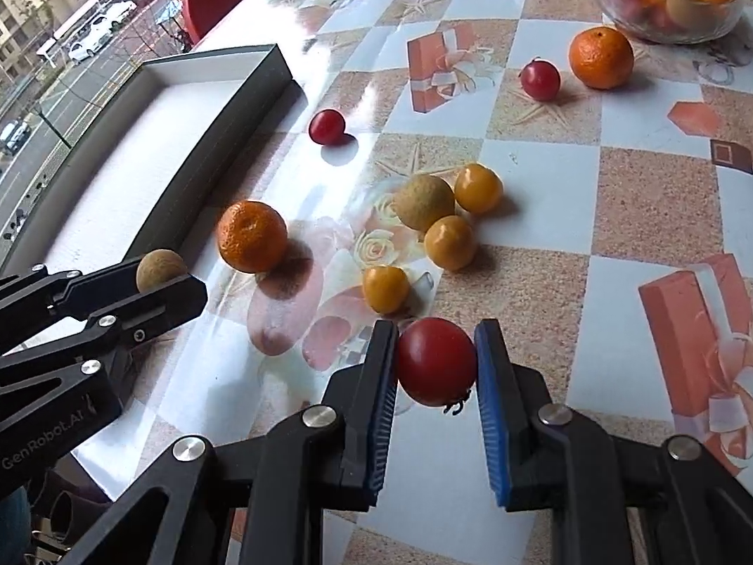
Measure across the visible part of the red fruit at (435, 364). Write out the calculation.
Physical size ≈ 2.3 cm
Edge pixels: (422, 405), (450, 321)
Size in the image = √((450 − 422)² + (405 − 321)²) = 89 px
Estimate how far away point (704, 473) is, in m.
0.054
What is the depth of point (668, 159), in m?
0.195
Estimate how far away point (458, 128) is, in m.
0.241
